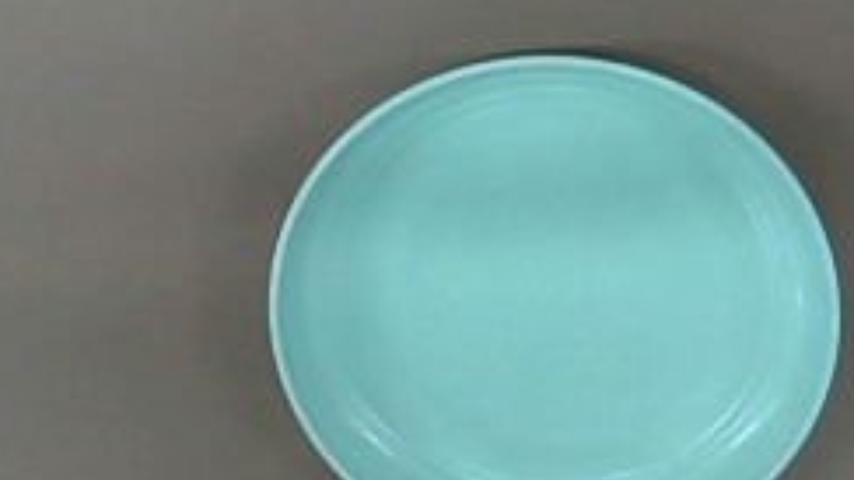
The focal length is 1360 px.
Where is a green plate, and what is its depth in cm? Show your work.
Location: (554, 285)
Opposite edges: (271, 311), (838, 311)
Size in the image = 838 - 271 = 567 px
Actual size ~ 19.9 cm
Depth = focal length * actual size / size in the image = 1360 * 19.9 / 567 = 47.7 cm
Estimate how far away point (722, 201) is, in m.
0.473
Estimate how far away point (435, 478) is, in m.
0.511
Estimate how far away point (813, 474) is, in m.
0.516
